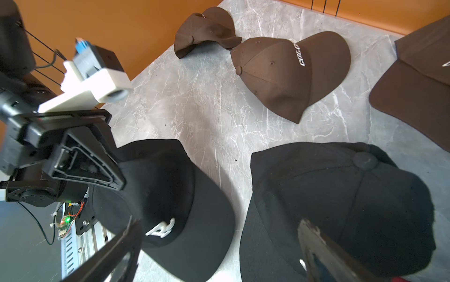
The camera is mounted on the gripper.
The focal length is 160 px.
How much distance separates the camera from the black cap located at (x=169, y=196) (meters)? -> 0.248
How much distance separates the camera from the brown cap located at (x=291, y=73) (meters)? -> 0.284
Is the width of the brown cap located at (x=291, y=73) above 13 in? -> no
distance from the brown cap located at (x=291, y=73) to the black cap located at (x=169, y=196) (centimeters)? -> 28.5
